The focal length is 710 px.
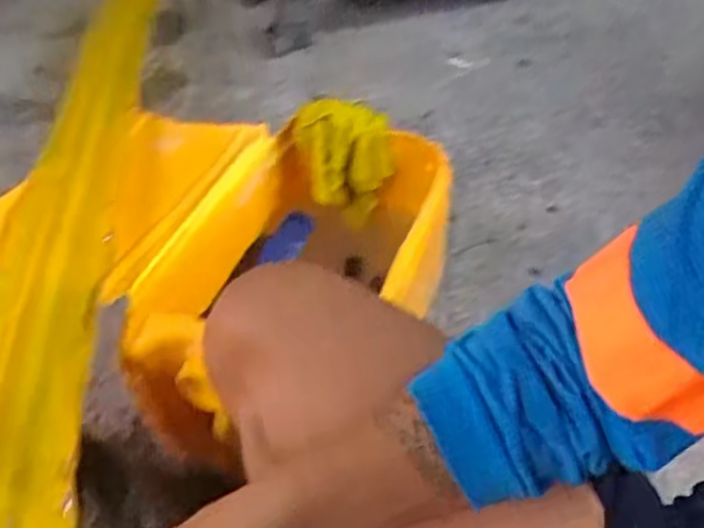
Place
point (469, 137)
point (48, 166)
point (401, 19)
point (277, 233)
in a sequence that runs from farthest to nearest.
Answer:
point (401, 19) > point (469, 137) > point (277, 233) > point (48, 166)

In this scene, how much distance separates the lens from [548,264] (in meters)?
1.036

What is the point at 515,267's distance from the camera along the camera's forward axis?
1.030 meters

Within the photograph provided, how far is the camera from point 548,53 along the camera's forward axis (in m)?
1.377

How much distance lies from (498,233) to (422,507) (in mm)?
745

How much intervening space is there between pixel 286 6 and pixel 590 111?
57.5 centimetres

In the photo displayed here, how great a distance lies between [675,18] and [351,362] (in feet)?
4.019

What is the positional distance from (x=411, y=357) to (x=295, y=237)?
0.502 m

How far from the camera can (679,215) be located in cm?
32.9

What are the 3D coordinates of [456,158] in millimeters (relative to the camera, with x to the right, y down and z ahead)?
(169, -170, 1151)

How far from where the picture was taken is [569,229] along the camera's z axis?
1.119 meters

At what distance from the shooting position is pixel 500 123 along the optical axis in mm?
1249

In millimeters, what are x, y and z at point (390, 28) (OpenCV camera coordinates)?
(72, -439, 1330)

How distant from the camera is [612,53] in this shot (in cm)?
133.5

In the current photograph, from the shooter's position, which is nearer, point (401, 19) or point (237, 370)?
point (237, 370)

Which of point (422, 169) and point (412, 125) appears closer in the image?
point (422, 169)

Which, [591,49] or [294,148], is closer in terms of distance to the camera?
[294,148]

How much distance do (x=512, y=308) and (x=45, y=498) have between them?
38.1cm

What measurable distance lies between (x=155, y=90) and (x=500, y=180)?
611mm

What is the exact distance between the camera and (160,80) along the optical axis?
1.219 meters

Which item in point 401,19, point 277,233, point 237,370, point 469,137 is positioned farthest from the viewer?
point 401,19

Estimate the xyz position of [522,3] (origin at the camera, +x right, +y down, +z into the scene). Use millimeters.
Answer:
(349, -534, 1458)

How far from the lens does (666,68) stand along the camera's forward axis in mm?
1324
